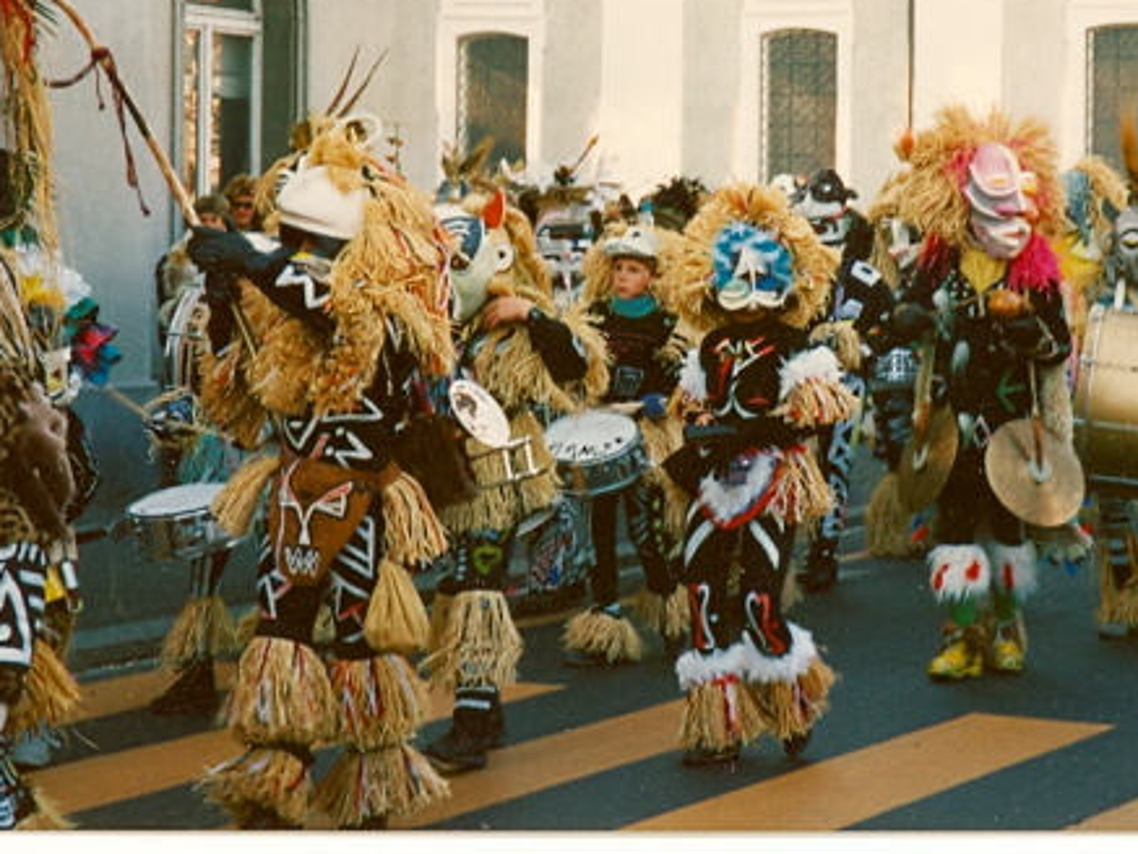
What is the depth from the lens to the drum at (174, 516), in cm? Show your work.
Opposite edges: (124, 515), (222, 488)
Real span across the line of sight ≈ 32.2 cm
Span in the image = √((222 − 124)² + (515 − 488)²) = 102 px
Focal length ≈ 2450 px
Depth = focal length × real span ÷ span in the image = 2450 × 32.2 ÷ 102 = 773.4 cm
